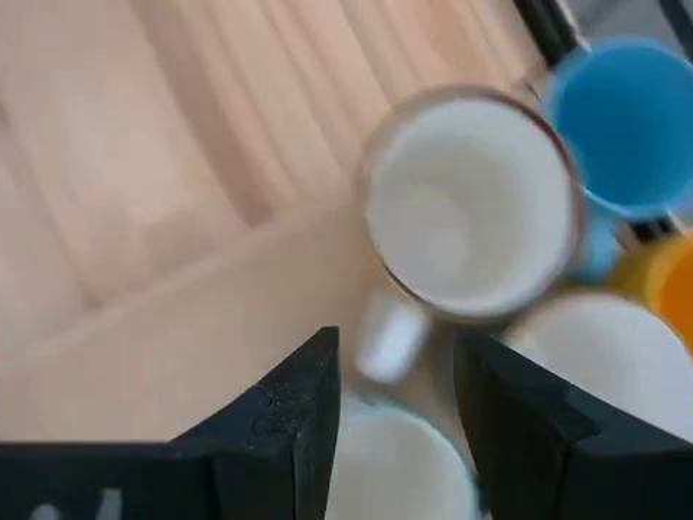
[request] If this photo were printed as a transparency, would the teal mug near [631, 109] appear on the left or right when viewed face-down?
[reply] left
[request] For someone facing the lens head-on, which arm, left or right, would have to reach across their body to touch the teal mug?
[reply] right
